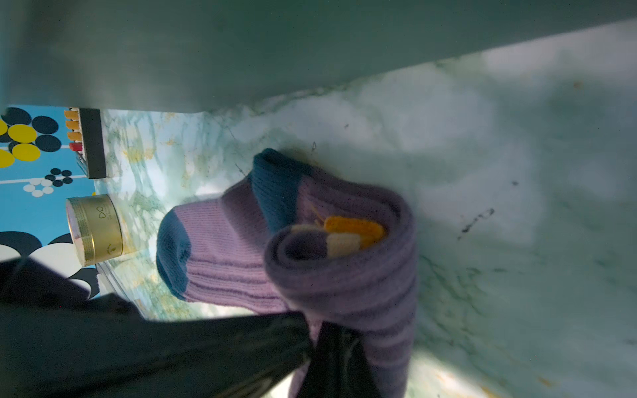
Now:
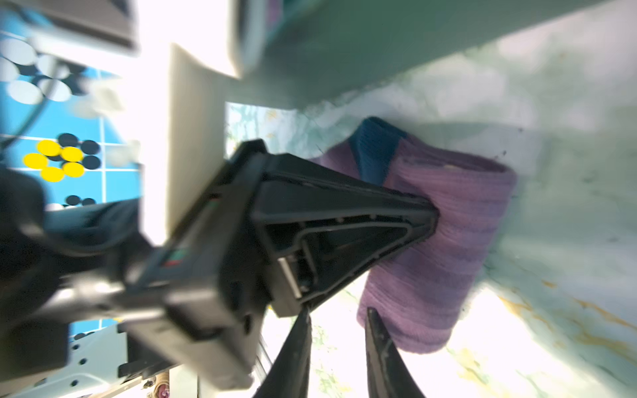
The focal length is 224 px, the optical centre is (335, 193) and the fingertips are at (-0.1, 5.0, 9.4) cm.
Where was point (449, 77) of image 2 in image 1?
[414, 96]
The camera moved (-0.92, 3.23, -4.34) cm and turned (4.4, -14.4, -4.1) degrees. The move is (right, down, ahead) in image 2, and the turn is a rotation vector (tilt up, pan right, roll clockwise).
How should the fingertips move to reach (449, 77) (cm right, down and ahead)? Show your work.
Match in image 1: (414, 96)
Lens distortion: small
Corrected for the turn = (414, 96) rotated by (-4.4, 14.4, 4.1) degrees = (489, 113)
Parallax in x = 489 - 449 = 40 px
Pixels from centre = 489 - 335 = 154 px
Depth = (focal length * move right - pixels from centre * move ahead) / parallax = (224 * (-0.92) - 154 * (-4.34)) / 40 = (-206.08 - (-668.36)) / 40 = 462.28 / 40 = 11.6 cm
Right of the camera: about 5.9 cm
Down from the camera: about -5.7 cm
From the fingertips = (right, down, depth) - fingertips = (5.9, -5.7, 11.6) - (-0.1, 5.0, 9.4) = (6.0, -10.7, 2.2) cm
Between the fingers? no
